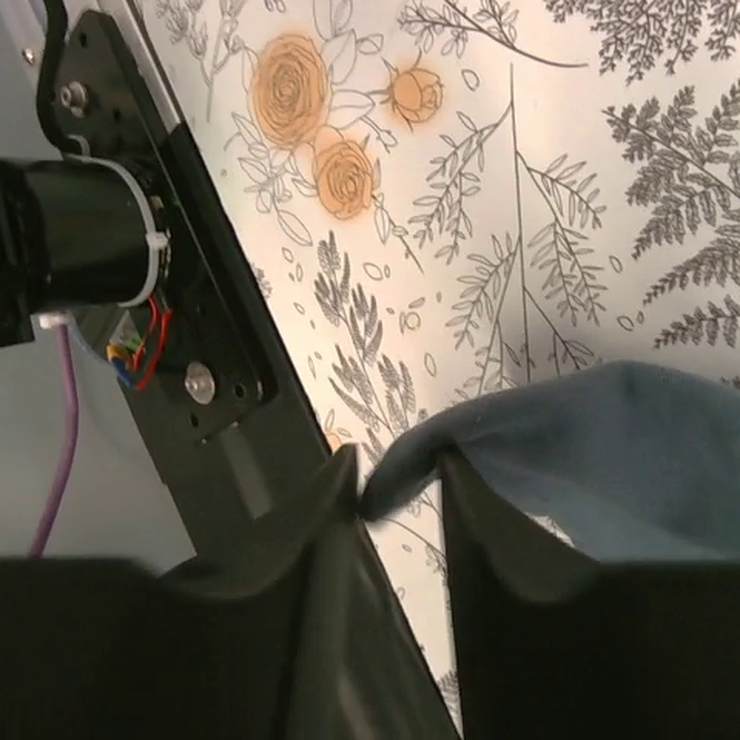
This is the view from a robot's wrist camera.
Prompt: how much further forward from the fingertips to the blue cloth near 654,463
Use millimetres.
Response: Depth-wise, along the approach, the blue cloth near 654,463 lies in front of the fingers by 8 mm.

Prompt: what's the side-to-side gap from the fingers to the floral-patterned table cloth near 483,196
Use millimetres.
Response: To line the gripper up with the floral-patterned table cloth near 483,196, it needs to move 26 mm to the right.

Prompt: Please estimate how far the floral-patterned table cloth near 483,196 lies ahead of the gripper tips along its pointing axis. Use millimetres.
Response: Only counting the approach direction, the floral-patterned table cloth near 483,196 is forward of the fingertip plane by 82 mm.

Prompt: Where is the blue cloth near 654,463 left-right relative to the gripper fingers, and how far? Use millimetres.
Response: To be in line with the blue cloth near 654,463, the fingertips should slide 71 mm to the right.

